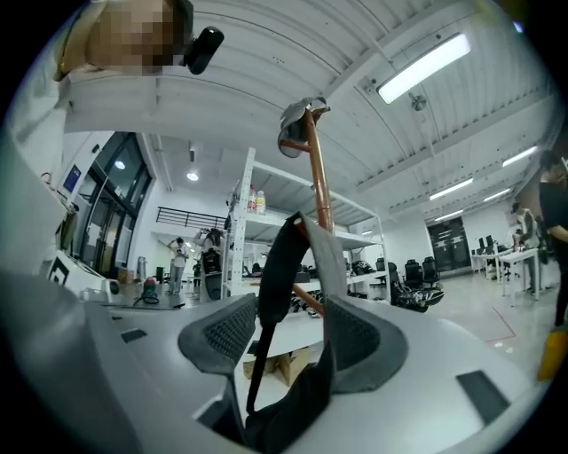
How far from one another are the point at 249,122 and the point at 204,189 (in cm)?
531.7

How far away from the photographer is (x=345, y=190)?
293.3 centimetres

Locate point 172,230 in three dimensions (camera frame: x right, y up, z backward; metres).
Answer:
(-5.090, -0.093, -4.938)

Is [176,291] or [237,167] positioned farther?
[237,167]

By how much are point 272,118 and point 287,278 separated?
1.914 metres

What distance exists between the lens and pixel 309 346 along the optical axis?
722mm

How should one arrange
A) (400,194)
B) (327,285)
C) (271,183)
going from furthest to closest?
(400,194) → (271,183) → (327,285)

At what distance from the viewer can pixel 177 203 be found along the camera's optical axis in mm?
5130

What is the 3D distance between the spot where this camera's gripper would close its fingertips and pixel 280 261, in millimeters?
92

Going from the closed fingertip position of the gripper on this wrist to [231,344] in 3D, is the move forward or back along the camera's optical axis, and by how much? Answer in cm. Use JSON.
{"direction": "back", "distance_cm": 4.1}

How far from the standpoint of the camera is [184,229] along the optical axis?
520.1cm

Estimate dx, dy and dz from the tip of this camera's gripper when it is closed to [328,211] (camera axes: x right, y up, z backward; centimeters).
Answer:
(9.3, 8.6, -15.4)

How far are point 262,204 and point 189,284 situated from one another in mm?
5880

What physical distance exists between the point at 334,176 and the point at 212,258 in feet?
9.379

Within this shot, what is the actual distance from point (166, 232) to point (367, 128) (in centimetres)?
746.1

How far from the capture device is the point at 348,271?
1196 millimetres

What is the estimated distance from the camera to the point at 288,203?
1.492 meters

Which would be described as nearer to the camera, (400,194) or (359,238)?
(359,238)

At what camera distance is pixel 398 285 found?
5.400 ft

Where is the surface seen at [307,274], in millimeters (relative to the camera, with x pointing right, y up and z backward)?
(152, -333, -922)

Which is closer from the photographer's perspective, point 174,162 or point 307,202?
point 307,202

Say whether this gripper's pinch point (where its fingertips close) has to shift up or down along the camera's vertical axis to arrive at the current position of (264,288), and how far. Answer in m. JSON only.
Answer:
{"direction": "down", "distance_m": 0.036}

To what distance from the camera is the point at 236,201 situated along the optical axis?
1308 millimetres

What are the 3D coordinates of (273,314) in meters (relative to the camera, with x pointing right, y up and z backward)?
(-0.020, -0.138, -0.191)

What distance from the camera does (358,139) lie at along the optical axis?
166.0cm

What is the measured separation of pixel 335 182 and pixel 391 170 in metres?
1.162

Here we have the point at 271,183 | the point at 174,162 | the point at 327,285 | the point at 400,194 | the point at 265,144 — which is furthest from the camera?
the point at 174,162
